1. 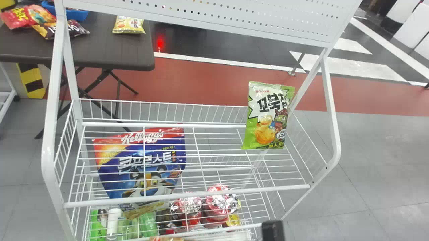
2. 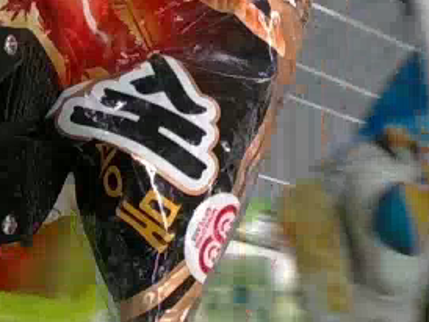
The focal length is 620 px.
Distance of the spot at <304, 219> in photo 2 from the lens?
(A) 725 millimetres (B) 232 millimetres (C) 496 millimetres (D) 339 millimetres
C
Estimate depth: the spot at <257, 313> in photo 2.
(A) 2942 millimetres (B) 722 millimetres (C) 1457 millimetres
B
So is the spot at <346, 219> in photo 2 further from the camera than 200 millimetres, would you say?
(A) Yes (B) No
A
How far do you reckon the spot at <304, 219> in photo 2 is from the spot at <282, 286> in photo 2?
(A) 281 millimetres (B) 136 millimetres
A
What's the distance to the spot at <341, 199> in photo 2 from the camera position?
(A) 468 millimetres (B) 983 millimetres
A
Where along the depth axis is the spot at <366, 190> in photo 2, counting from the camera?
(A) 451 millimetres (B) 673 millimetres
A
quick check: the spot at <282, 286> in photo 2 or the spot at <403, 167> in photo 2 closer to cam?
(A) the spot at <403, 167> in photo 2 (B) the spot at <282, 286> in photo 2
A
